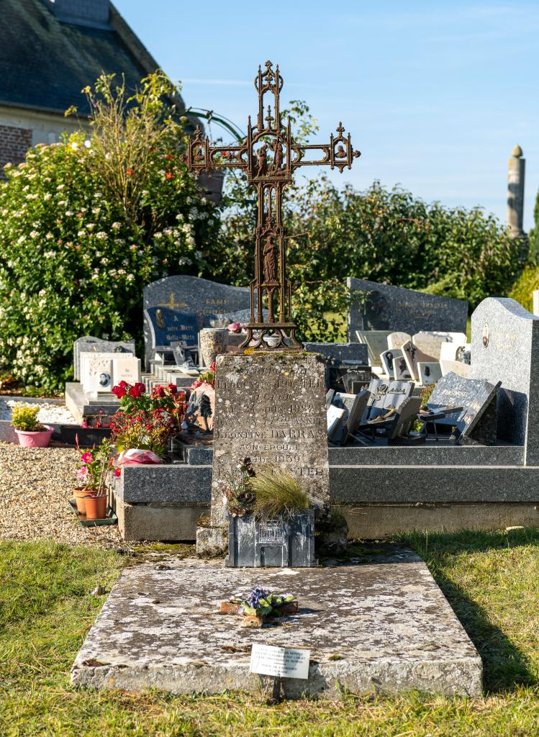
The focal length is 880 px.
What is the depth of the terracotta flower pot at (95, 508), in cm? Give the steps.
Opposite edges: (94, 494), (94, 520)
True size ≈ 18.8 cm
Size in the image = 520 - 494 = 26 px
Distance from the camera = focal length × true size / size in the image = 880 × 18.8 / 26 = 636.3 cm
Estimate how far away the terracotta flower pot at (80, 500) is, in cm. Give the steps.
Opposite edges: (80, 488), (80, 514)
True size ≈ 19.8 cm
Size in the image = 514 - 488 = 26 px
Distance from the camera = focal length × true size / size in the image = 880 × 19.8 / 26 = 670.2 cm
